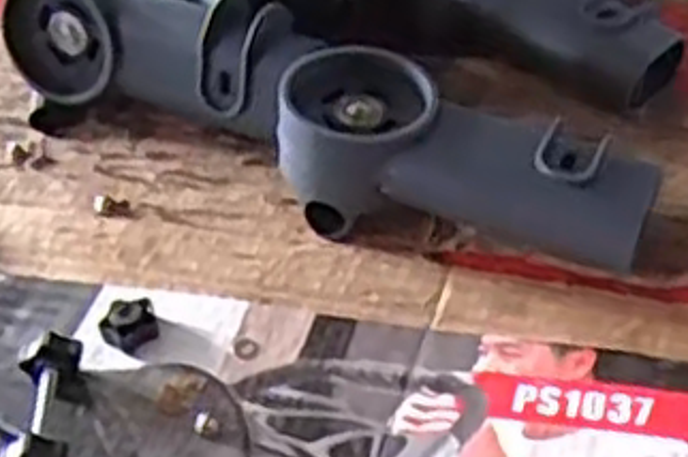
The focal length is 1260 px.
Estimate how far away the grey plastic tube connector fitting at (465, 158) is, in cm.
53.8
